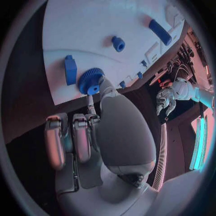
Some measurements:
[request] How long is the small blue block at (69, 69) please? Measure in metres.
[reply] 0.03 metres
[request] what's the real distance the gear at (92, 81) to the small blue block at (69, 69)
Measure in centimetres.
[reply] 6 centimetres
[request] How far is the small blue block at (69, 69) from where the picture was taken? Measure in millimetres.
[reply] 51 millimetres
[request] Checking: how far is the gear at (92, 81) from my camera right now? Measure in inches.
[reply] 4 inches
